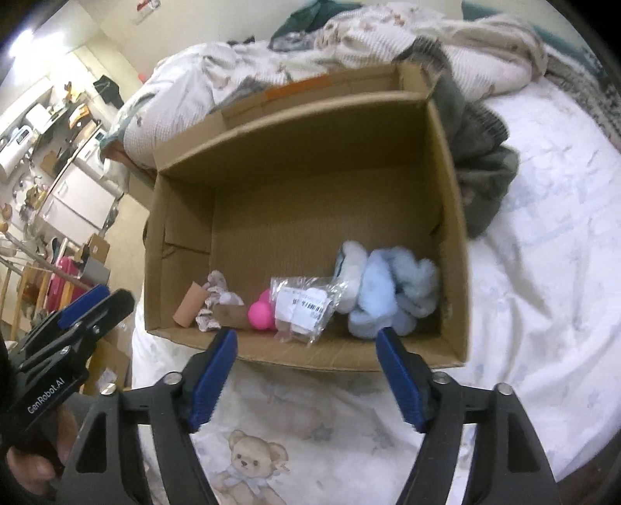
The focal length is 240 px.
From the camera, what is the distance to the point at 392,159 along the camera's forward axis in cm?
21.5

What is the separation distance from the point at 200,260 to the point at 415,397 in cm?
28.8

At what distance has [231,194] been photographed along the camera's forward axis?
11.83 inches

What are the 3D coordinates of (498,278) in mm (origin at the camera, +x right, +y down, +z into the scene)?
(198, 9, 192)

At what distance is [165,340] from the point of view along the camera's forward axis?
0.968 ft

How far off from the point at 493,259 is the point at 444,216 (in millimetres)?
117

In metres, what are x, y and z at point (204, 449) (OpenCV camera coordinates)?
(-0.125, 0.217, 0.207)

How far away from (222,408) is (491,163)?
40.0 cm

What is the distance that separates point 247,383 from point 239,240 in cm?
17.0

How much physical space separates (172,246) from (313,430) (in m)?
0.249

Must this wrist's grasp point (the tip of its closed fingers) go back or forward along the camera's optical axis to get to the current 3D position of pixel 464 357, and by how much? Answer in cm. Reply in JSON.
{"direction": "back", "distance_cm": 2.0}

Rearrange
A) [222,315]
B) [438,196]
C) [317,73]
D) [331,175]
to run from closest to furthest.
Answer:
[438,196], [222,315], [331,175], [317,73]

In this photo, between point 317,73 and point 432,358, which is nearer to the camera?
point 432,358

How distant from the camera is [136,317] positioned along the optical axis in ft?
1.137

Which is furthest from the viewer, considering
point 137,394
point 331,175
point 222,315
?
point 331,175

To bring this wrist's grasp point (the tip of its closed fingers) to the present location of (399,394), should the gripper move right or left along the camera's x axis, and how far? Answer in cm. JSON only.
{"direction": "right", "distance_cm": 3.4}

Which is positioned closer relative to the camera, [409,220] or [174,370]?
[409,220]

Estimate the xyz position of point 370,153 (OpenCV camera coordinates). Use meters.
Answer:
(0.060, -0.113, 0.208)

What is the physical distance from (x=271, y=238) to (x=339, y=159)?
11.7 cm

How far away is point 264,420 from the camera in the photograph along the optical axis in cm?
21.0

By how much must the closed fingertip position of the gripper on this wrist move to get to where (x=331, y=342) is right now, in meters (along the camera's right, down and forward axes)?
(0.018, 0.026, 0.066)

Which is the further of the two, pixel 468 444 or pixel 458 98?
pixel 458 98

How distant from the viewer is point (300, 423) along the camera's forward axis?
0.199 meters

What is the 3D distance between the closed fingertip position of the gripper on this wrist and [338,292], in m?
0.067

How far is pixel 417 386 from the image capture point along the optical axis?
0.227 feet

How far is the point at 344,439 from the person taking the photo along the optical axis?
0.593 ft

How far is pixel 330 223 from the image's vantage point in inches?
9.77
